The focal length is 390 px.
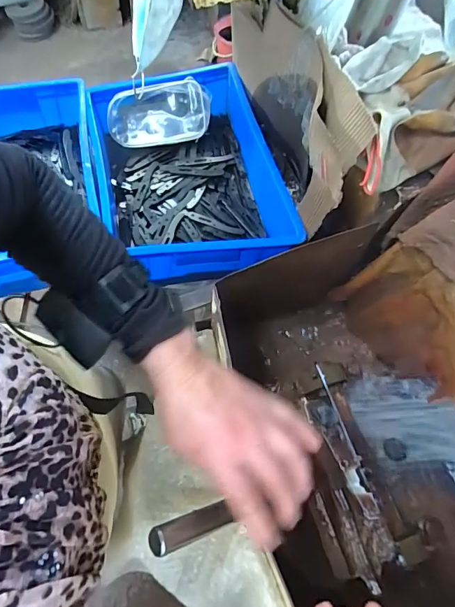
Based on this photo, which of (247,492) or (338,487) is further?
(338,487)

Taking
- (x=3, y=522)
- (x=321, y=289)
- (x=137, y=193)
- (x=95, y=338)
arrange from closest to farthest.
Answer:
(x=3, y=522)
(x=95, y=338)
(x=321, y=289)
(x=137, y=193)

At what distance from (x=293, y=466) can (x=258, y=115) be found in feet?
2.01

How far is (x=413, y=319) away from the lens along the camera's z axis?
20.10 inches

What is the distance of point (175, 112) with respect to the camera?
722 millimetres

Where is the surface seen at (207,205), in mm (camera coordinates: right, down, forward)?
(-44, -190, 728)

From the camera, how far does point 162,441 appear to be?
55.2 cm

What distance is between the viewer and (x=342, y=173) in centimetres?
49.0

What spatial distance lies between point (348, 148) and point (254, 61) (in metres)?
0.32

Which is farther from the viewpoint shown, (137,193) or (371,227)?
(137,193)

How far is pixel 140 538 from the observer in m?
0.53

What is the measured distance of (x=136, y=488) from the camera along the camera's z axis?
0.54 meters

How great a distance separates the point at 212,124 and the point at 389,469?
679 mm

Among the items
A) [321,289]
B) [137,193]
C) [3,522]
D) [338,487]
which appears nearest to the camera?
[3,522]

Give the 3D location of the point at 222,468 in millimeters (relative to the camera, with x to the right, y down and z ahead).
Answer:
(-8, 124, 325)

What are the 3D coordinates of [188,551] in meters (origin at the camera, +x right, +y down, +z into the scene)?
(-0.056, 0.300, 0.525)

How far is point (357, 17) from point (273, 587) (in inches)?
28.10

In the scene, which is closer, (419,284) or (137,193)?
(419,284)

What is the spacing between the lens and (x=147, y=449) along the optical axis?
55.3 centimetres

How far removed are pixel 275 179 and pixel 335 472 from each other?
1.430 ft

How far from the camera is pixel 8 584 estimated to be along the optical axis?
182mm

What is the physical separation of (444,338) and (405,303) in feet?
0.19

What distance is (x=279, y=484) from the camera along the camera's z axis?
0.33 meters
